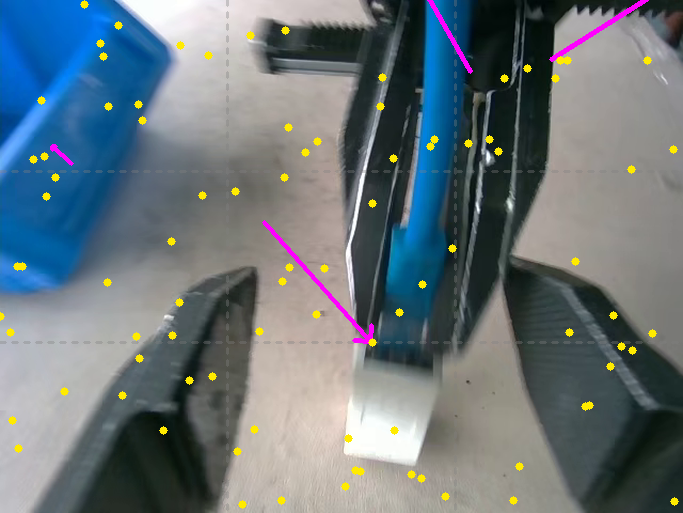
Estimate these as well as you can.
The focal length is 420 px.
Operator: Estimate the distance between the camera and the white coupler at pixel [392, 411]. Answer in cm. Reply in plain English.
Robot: From the viewpoint of this photo, the white coupler at pixel [392, 411] is 9.4 cm away.
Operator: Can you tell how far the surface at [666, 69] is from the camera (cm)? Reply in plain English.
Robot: From the lens, the surface at [666, 69] is about 21.4 cm away.
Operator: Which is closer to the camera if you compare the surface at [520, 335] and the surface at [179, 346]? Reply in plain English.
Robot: Between the surface at [520, 335] and the surface at [179, 346], the one closer to the camera is the surface at [179, 346].
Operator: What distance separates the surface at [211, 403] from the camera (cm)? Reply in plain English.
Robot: Along the camera's viewing axis, the surface at [211, 403] is 6.7 cm out.
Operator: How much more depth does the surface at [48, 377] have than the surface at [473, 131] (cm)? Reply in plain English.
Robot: The distance from the camera to the surface at [48, 377] exceeds that to the surface at [473, 131] by 4.8 cm.
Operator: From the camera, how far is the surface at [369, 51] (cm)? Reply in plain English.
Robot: The camera's distance to the surface at [369, 51] comes out to 8.4 cm.
